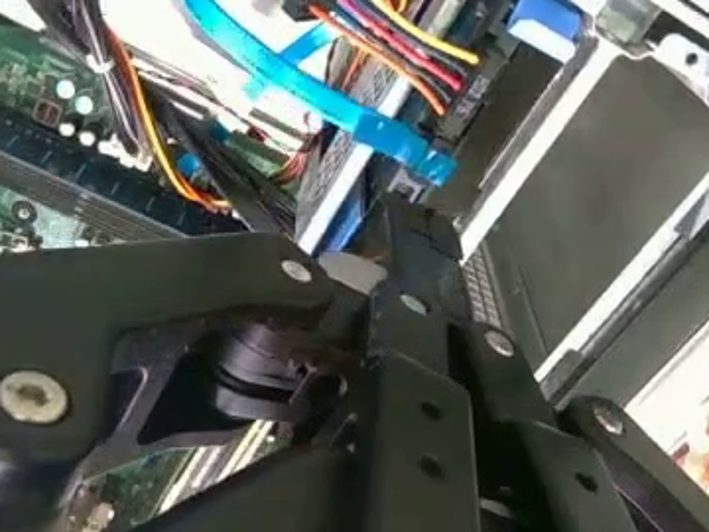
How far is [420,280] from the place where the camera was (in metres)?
0.14

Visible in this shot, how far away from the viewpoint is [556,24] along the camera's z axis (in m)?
0.19

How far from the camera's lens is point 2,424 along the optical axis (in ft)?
0.21

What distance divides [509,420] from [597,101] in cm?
25.4

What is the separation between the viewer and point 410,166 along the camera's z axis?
207mm

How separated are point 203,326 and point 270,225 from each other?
21.1 cm

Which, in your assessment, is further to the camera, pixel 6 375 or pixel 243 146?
pixel 243 146

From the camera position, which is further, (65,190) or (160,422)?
(65,190)

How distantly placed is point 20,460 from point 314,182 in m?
0.20

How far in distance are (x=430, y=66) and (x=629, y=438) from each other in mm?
113

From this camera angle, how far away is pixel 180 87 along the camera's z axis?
305mm

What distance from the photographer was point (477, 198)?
0.723ft

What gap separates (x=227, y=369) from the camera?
0.11 metres

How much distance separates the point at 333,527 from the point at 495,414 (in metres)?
0.04

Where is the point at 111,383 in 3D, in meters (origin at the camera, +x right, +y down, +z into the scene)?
(-0.024, 0.012, 0.077)

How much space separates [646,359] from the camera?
22.2 centimetres

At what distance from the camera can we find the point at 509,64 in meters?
0.20

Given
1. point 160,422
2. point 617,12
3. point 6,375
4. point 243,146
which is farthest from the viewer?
point 243,146

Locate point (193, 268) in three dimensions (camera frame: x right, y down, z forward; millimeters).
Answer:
(-21, 0, 101)

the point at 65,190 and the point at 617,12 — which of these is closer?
the point at 617,12

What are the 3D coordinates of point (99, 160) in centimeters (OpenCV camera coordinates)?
(-11.3, -4.7, 34.8)

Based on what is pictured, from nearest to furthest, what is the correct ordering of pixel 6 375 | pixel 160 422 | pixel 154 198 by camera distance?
pixel 6 375 → pixel 160 422 → pixel 154 198

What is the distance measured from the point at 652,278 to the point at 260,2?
21.0cm
